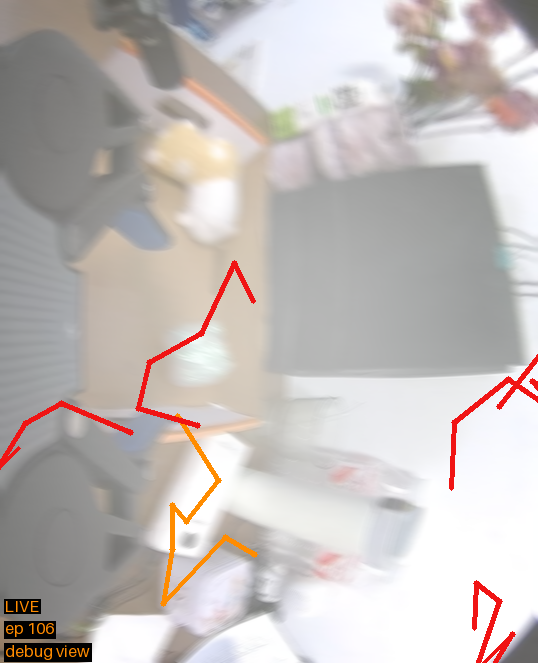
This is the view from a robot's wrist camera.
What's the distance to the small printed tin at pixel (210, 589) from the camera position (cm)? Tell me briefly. That's 23.7 centimetres.
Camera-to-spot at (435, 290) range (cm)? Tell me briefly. About 26.6 centimetres.
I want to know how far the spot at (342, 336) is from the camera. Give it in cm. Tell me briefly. Around 32.0 centimetres.
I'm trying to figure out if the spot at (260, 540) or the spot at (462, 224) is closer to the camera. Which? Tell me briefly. The spot at (462, 224), it seems.
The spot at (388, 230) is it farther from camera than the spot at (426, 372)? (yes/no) yes
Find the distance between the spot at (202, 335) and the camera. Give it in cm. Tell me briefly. The spot at (202, 335) sits about 28.3 centimetres away.
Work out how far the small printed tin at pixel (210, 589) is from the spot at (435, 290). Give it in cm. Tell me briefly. It's about 38.7 centimetres.
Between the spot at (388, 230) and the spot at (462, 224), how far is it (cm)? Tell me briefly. My estimate is 9.1 centimetres.
